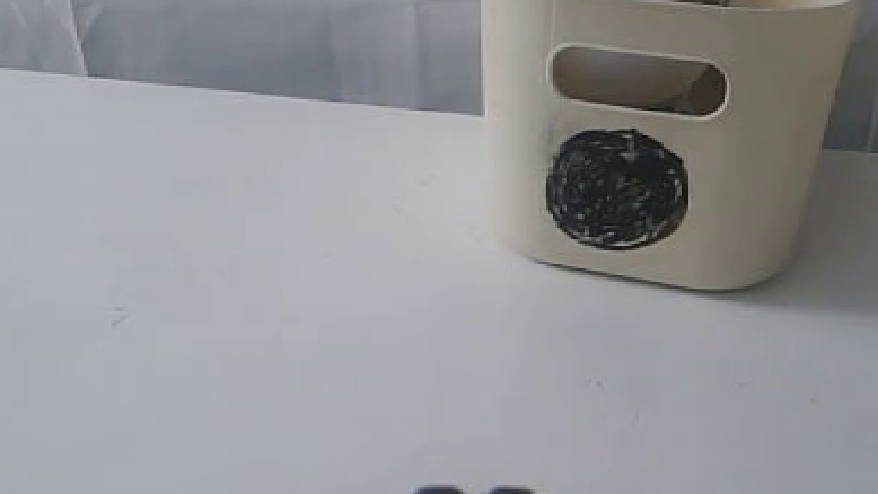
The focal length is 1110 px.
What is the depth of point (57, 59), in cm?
95.2
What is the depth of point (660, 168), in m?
0.563
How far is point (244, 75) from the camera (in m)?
0.916
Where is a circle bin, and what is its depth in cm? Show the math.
Position in the image: (626, 181)
Edge pixels: (483, 64), (831, 103)
Size in pixels = sqrt((831 - 483)^2 + (103 - 64)^2) = 350 px
True size ≈ 18.0 cm
Distance = focal length * true size / size in pixels = 1110 * 18.0 / 350 = 57.1 cm
